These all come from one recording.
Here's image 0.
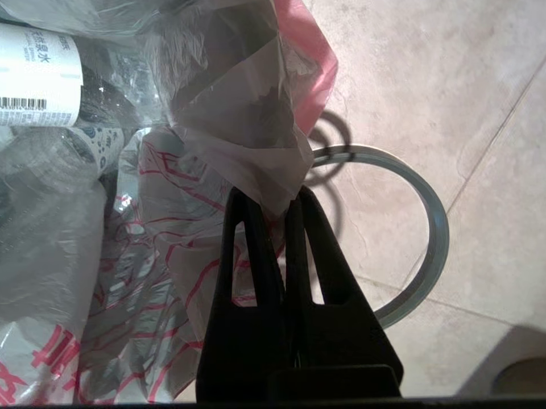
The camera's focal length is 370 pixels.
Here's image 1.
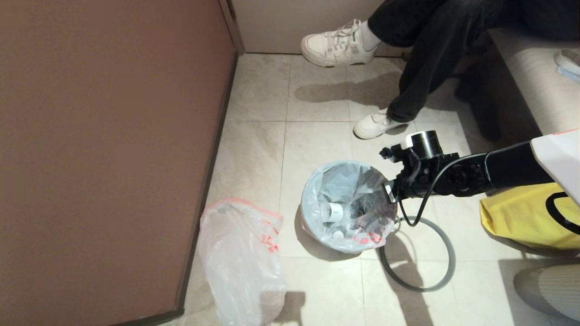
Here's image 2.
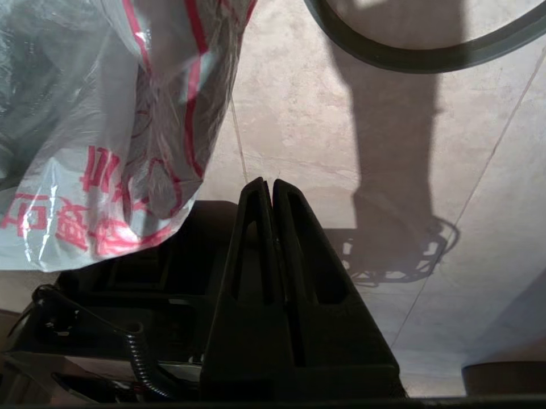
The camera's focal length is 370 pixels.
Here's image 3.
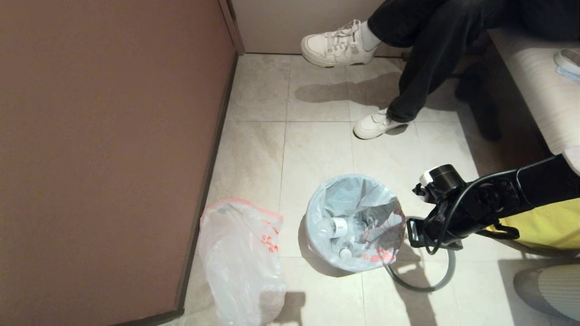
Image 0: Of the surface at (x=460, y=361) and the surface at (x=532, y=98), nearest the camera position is the surface at (x=532, y=98).
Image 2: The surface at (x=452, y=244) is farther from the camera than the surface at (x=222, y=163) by 9.7 cm.
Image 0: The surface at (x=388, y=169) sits 42.2 cm from the camera.
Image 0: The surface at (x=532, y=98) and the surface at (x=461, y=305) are 26.4 cm apart.
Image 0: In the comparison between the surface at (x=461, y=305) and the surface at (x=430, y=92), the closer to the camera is the surface at (x=430, y=92).
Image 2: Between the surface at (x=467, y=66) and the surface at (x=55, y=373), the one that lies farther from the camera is the surface at (x=55, y=373).
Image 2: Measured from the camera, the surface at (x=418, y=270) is 66.4 cm away.
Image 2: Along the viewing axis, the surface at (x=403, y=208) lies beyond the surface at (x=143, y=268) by 7.3 cm.
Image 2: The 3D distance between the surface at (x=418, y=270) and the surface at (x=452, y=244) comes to 8.6 cm.
